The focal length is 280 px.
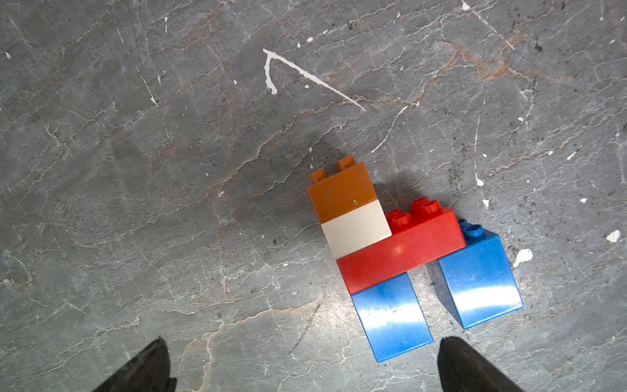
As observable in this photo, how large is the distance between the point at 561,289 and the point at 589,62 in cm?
12.2

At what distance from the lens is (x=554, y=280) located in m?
0.167

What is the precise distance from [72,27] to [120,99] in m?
0.050

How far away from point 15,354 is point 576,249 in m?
0.375

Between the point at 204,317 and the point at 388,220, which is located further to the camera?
the point at 204,317

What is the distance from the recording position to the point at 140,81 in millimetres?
171

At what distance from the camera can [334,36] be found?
16.3cm

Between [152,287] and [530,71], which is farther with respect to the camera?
[152,287]

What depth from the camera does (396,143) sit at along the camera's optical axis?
0.544 ft

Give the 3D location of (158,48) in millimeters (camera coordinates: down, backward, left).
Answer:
(-84, -169, 95)

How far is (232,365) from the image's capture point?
0.596 ft

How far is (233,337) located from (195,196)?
9.1 cm

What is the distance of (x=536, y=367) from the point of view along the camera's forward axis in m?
0.172

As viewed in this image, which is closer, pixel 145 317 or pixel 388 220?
pixel 388 220

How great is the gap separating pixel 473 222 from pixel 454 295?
0.160ft

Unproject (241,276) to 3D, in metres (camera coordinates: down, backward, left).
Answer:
(0.049, -0.177, 0.047)

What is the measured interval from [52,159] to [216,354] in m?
0.161

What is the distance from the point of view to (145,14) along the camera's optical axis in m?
0.168

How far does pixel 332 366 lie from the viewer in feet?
0.585

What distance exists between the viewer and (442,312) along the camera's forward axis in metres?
0.172

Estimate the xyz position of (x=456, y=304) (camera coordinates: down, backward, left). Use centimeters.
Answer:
(5.2, -14.0, -7.2)
